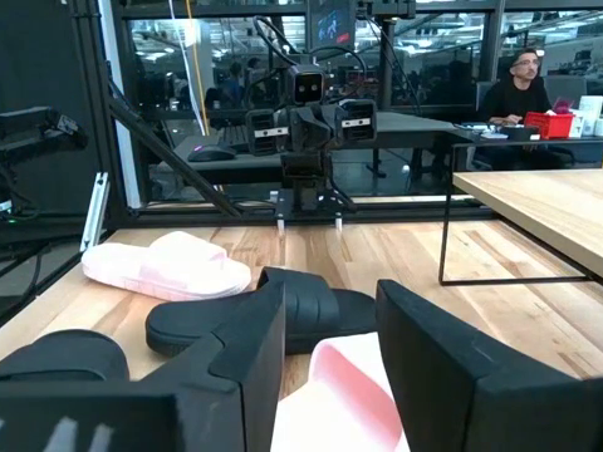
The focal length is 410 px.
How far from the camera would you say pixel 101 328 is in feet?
1.466

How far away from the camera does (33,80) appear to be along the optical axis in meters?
2.287

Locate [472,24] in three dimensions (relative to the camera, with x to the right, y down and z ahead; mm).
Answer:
(1428, -1680, 3383)

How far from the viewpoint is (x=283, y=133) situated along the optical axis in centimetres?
56.5

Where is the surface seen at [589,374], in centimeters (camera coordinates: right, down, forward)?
(26.0, 13.4, 36.4)

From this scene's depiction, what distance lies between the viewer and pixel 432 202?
0.849 m

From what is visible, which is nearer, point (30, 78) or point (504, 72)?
point (30, 78)

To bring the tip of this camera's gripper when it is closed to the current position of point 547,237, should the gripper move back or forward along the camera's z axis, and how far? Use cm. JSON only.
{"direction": "forward", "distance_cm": 18.5}

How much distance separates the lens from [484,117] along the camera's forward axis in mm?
3401

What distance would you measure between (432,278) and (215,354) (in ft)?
1.728

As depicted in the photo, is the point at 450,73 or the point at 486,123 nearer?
the point at 486,123

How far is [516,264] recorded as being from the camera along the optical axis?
0.590m

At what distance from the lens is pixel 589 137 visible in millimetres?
2432

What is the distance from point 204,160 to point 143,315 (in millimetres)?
620

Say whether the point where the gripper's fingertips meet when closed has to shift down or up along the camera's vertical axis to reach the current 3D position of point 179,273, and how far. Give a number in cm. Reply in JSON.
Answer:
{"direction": "down", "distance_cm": 3.7}

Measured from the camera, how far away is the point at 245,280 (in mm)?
506

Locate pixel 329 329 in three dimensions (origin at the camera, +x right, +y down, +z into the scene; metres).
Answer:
(0.027, 0.099, 0.391)

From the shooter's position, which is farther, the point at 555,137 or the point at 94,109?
the point at 555,137

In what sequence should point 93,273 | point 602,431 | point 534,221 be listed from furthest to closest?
1. point 93,273
2. point 534,221
3. point 602,431

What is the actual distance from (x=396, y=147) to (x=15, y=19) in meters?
2.314

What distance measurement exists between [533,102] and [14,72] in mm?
3667

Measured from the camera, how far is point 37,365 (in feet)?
0.932

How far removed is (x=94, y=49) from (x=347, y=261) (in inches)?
21.17

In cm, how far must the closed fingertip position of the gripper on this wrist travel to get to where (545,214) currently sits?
28.5

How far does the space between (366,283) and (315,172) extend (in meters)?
0.274

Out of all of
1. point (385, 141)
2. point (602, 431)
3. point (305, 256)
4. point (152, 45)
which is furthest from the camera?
point (152, 45)

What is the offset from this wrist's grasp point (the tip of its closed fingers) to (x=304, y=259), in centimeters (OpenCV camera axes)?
(-0.5, 3.2, 51.1)
